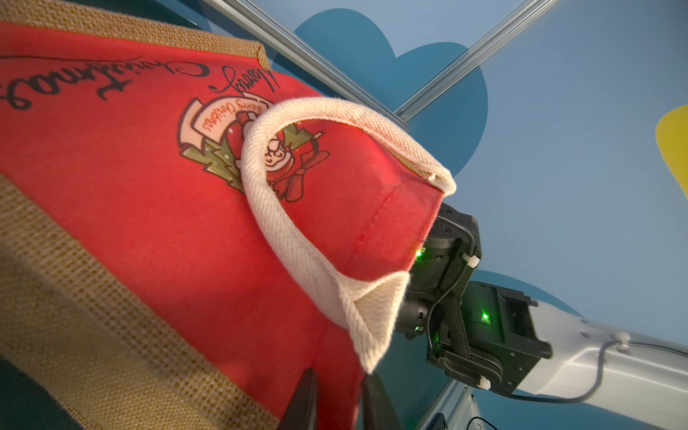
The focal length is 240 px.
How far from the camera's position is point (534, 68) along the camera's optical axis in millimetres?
530

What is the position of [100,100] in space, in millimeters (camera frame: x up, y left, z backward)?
(57, 121, -122)

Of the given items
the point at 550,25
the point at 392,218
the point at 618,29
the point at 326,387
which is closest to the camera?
the point at 326,387

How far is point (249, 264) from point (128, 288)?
4.5 centimetres

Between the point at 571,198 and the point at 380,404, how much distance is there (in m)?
0.646

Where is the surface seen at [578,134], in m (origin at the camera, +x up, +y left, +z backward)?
(0.163, -0.490, -0.490)

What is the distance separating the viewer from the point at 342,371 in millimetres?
85

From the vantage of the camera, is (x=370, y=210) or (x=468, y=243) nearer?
(x=370, y=210)

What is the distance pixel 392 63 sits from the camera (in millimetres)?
564

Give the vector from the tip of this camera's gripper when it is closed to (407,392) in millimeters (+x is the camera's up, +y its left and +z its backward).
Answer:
(-257, -131, -361)

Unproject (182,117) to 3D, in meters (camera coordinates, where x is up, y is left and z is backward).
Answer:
(0.057, 0.093, -0.143)

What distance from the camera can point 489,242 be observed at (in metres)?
0.599

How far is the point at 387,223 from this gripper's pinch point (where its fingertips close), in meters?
0.063

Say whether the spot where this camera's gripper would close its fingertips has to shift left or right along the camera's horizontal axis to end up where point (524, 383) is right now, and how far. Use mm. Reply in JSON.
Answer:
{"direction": "right", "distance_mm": 144}

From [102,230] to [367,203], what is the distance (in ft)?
0.386

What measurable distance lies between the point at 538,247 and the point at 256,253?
64.1 centimetres

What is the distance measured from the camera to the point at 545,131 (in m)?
0.523

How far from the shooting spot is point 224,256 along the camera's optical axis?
0.373 feet

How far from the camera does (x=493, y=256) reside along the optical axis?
1.944 ft

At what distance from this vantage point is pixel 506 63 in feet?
1.838

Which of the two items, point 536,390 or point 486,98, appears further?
point 486,98

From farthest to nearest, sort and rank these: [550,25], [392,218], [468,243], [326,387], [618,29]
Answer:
[550,25] > [618,29] > [468,243] > [392,218] > [326,387]

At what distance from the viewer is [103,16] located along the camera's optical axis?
151 mm

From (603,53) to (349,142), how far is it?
635 mm

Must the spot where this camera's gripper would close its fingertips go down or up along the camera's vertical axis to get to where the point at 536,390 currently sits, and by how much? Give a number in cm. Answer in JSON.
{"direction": "down", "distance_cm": 7.3}

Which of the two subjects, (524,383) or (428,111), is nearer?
(524,383)
